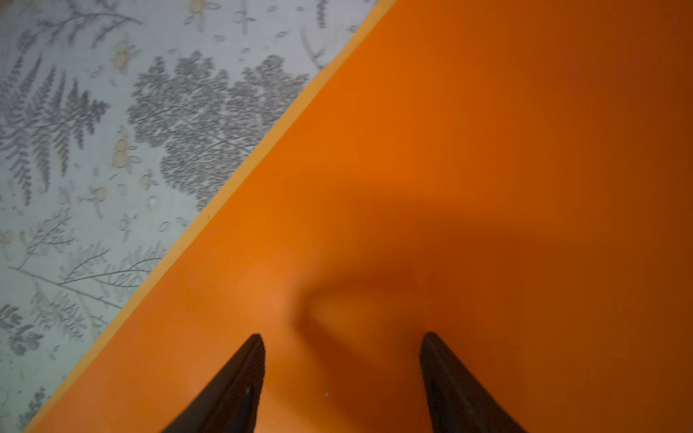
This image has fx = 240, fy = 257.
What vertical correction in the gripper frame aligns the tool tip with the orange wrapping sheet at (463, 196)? up by 1.9 inches
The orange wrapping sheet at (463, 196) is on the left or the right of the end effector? right
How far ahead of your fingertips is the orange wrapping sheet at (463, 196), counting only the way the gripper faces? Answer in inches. 1 inch
